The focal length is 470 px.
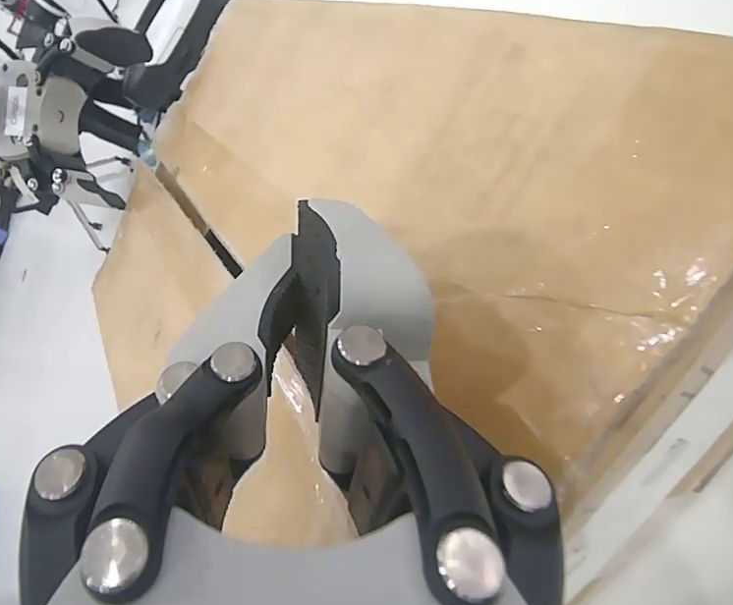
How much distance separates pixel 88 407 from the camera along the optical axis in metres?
2.152

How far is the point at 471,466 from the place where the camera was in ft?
0.244

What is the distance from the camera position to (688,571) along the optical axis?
0.692 ft

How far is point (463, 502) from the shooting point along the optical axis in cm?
6.9

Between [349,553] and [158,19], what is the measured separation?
221.6 centimetres

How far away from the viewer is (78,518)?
6.2 centimetres

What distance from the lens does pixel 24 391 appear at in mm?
2800

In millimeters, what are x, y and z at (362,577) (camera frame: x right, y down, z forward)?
(-1, 33, 60)

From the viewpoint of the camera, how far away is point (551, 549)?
70mm

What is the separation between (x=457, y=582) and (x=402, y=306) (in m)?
0.050

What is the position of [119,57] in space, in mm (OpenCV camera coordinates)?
(-179, -175, 296)

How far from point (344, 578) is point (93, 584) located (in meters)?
0.029

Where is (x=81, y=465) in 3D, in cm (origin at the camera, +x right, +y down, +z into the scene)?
(-4.2, 2.4, 6.7)

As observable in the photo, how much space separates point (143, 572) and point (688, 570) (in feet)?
0.770

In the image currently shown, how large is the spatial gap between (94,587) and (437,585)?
0.039m

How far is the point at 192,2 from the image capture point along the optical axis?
5.234 feet

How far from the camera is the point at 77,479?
0.065 metres
